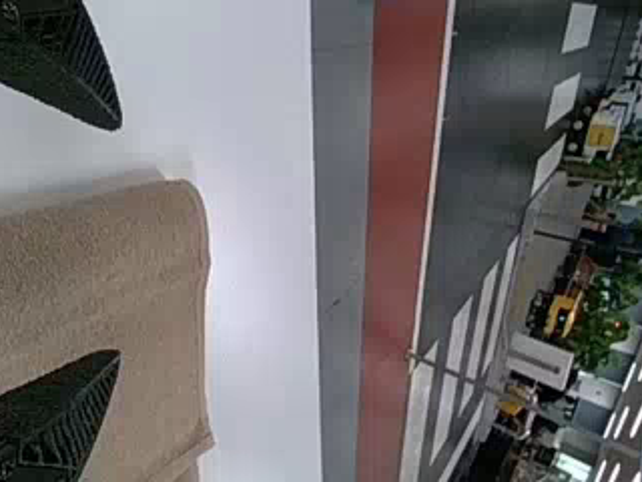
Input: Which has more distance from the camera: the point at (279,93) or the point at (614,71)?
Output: point at (614,71)
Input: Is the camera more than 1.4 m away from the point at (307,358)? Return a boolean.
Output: false
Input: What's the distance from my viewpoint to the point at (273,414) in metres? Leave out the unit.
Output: 0.54
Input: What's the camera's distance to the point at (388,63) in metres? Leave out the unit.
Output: 2.17
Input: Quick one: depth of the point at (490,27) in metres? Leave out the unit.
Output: 3.18
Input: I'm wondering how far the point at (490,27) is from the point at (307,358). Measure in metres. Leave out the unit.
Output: 3.35
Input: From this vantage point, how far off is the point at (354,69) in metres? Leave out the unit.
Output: 1.93
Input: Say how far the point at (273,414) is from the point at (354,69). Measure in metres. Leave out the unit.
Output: 1.72
